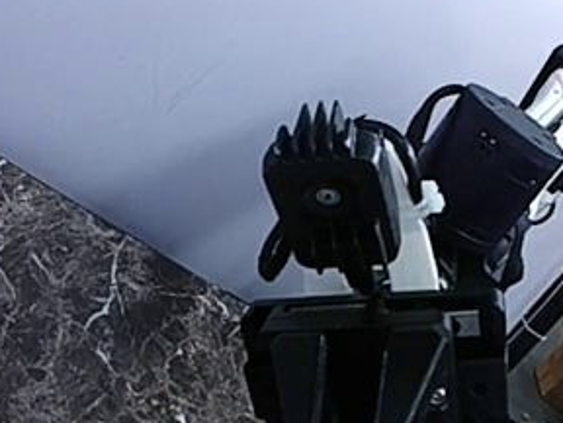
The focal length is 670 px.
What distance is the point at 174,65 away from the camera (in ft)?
2.56

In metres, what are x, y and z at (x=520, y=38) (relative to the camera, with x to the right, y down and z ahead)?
(0.277, -0.209, 0.741)

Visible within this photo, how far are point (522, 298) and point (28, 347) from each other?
2.098 feet

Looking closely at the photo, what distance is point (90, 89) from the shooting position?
797mm

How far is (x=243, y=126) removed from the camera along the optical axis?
2.640ft

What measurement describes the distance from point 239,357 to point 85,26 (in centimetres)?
43.0

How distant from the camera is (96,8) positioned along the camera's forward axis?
0.76m

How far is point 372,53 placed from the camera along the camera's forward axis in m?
0.76

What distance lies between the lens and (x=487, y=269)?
12.26 inches

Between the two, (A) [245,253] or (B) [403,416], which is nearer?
(B) [403,416]

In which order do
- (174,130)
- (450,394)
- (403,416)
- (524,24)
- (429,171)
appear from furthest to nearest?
(174,130)
(524,24)
(429,171)
(450,394)
(403,416)

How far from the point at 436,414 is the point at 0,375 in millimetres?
381

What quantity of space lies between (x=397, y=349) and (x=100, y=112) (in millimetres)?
665

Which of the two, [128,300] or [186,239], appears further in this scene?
[186,239]

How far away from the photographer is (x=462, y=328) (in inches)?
9.39

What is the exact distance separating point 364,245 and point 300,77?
58.8 centimetres

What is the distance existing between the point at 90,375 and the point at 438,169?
376 millimetres

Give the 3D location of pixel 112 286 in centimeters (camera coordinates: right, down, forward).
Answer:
(-17.4, 7.5, 67.3)

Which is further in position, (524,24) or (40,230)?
(524,24)

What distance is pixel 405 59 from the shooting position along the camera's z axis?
76.2 centimetres

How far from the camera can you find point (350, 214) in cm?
20.8

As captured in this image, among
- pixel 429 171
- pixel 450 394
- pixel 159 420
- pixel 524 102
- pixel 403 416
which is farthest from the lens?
pixel 159 420

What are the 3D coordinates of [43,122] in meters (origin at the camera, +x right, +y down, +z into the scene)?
(-0.300, -0.117, 0.814)
